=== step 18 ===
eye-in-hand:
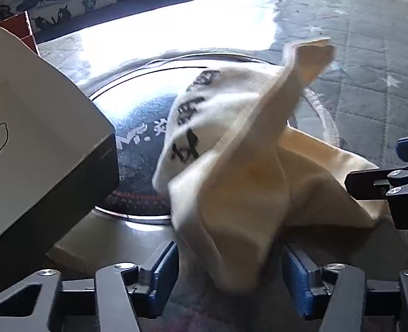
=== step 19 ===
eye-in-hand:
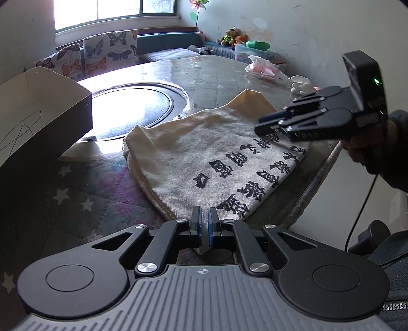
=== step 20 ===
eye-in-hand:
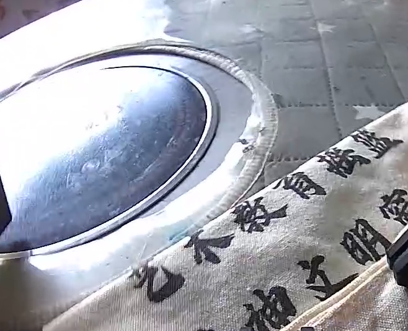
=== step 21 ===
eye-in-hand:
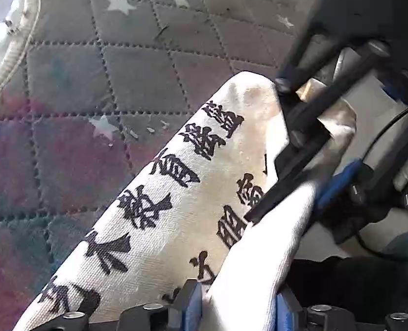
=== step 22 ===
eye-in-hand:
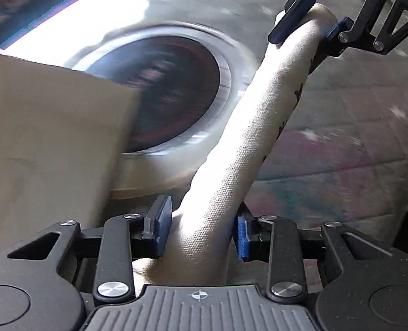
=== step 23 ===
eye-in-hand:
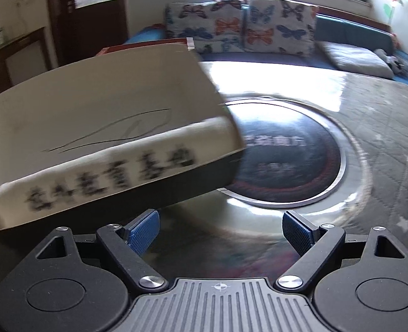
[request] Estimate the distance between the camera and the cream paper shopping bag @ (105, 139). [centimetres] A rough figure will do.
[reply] 28 cm.
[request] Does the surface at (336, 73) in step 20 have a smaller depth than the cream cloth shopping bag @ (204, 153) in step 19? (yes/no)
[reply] No.
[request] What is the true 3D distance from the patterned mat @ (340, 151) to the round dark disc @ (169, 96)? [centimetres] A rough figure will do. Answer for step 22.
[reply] 21 cm.
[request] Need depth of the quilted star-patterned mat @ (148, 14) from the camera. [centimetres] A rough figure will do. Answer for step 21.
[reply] 26 cm.
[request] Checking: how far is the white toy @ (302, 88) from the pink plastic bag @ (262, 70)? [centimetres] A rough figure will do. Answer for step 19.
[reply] 14 cm.
